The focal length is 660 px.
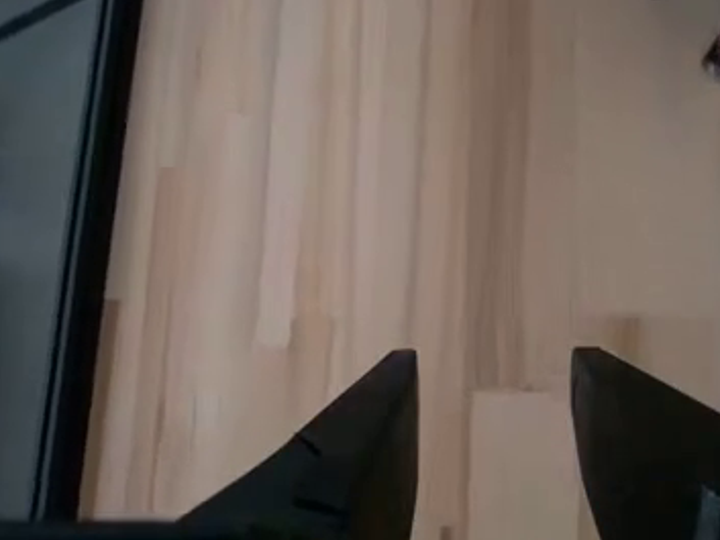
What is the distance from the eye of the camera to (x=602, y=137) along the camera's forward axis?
23.1 cm

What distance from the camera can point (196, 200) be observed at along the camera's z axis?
0.37m

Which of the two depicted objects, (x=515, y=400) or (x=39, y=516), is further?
(x=39, y=516)

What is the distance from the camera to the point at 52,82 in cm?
231.1

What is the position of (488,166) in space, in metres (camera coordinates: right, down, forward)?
(0.051, -0.041, 0.259)

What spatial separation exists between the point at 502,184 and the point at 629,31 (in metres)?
0.07

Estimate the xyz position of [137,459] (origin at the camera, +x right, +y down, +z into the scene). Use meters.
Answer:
(-0.117, 0.101, 0.363)

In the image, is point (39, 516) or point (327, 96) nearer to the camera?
point (327, 96)

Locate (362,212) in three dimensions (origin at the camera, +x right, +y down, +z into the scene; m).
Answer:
(0.001, -0.025, 0.296)

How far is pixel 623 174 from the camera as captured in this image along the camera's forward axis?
0.22m

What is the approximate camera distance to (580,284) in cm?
22.7

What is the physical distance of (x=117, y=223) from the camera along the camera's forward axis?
1.365 ft

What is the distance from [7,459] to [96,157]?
1.97 metres

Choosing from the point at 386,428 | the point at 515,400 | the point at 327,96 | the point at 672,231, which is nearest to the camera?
the point at 386,428

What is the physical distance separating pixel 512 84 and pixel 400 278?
0.298ft

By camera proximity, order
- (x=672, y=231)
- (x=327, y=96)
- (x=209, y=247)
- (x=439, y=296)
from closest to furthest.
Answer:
(x=672, y=231), (x=439, y=296), (x=327, y=96), (x=209, y=247)

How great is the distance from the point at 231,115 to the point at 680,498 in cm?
33.5

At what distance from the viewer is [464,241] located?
10.25 inches

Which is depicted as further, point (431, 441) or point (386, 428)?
point (431, 441)

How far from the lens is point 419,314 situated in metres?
0.27

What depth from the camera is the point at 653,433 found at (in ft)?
0.23

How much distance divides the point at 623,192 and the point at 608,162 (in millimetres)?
13

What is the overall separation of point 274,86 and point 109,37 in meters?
0.15
